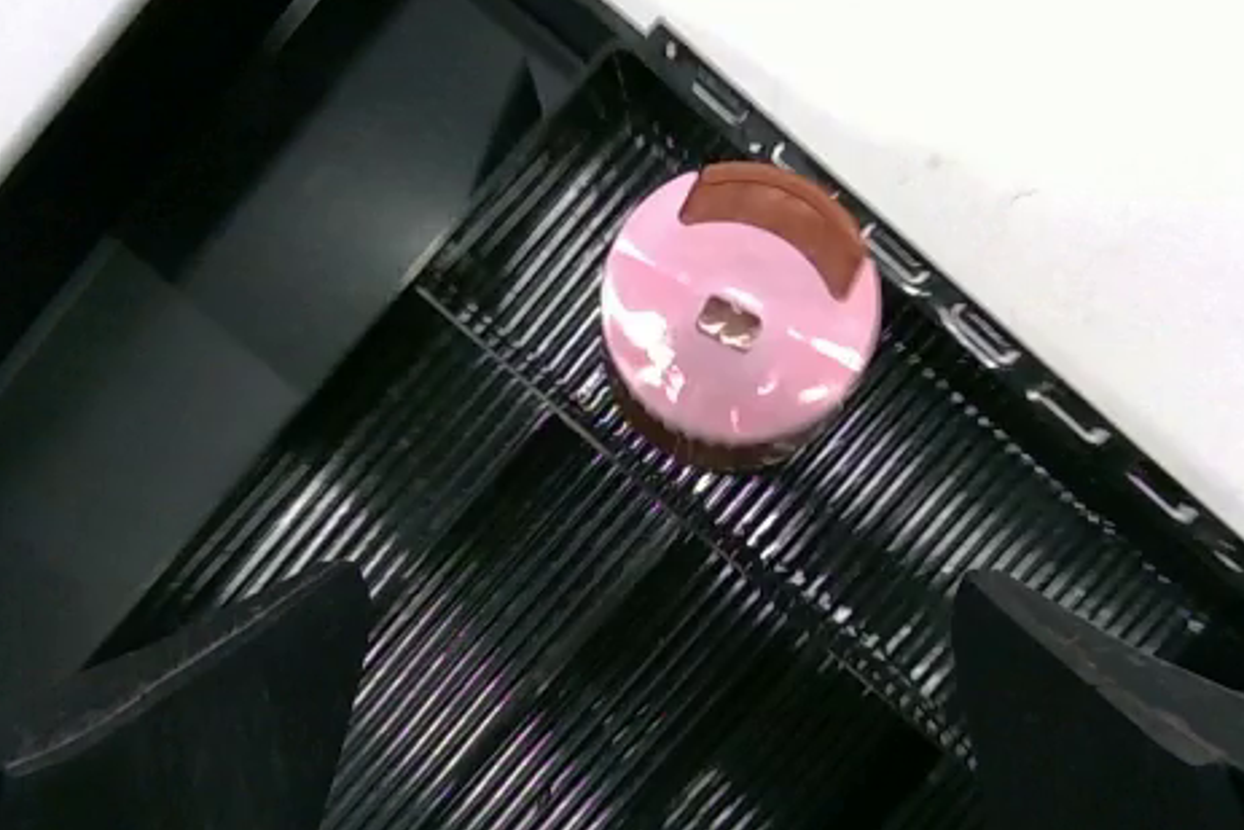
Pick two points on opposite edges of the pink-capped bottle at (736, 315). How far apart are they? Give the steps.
Physical size ≈ 4.6 cm
Endpoints: (603, 315), (879, 315)
Size in the image = 879 - 603 = 276 px
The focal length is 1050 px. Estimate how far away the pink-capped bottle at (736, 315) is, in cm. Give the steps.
Distance from the camera = focal length × physical size / size in the image = 1050 × 4.6 / 276 = 17.5 cm
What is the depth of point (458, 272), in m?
0.26
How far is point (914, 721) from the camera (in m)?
0.26
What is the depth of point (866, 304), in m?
0.17
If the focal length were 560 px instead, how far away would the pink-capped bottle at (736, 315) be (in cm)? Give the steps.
Distance from the camera = focal length × physical size / size in the image = 560 × 4.6 / 276 = 9.3 cm
